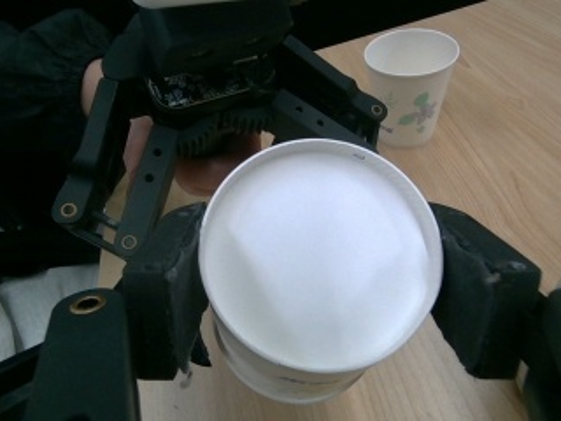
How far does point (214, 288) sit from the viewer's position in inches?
3.13

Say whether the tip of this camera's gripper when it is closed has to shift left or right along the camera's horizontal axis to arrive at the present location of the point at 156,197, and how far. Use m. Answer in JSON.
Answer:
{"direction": "left", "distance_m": 0.053}

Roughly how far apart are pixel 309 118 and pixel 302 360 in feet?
0.344

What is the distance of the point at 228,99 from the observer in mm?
149

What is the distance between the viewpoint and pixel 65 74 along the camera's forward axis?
0.241m

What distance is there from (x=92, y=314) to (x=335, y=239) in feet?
0.163

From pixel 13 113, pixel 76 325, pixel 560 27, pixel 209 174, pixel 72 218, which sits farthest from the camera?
pixel 560 27

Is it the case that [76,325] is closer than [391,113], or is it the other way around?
[76,325]

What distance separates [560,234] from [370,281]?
25.3 cm

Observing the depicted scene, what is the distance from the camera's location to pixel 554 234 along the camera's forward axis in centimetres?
26.4

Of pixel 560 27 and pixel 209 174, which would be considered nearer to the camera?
pixel 209 174

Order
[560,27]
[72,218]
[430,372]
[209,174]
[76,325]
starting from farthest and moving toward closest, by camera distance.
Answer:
[560,27], [430,372], [209,174], [72,218], [76,325]

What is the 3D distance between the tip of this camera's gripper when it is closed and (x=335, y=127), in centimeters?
6.1

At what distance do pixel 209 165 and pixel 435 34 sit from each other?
0.247 metres

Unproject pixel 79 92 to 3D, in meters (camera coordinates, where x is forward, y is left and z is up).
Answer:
(0.240, 0.127, 0.075)

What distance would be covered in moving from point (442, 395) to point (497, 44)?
15.26 inches

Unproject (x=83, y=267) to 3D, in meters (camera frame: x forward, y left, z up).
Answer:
(0.344, 0.179, -0.052)

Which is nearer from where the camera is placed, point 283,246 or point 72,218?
point 283,246

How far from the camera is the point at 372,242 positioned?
0.274ft

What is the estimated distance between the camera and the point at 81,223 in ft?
0.419

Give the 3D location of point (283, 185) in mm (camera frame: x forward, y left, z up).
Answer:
(87, -1, 6)

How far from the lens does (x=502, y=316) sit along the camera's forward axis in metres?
0.070

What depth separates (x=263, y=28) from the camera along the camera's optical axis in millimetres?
134

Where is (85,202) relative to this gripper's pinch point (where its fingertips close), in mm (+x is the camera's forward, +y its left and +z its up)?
(15, 75, 9)

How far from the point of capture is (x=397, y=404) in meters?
0.215

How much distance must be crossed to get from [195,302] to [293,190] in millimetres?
33

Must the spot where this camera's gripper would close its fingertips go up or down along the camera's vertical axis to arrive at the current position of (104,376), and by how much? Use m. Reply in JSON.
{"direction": "down", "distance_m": 0.017}
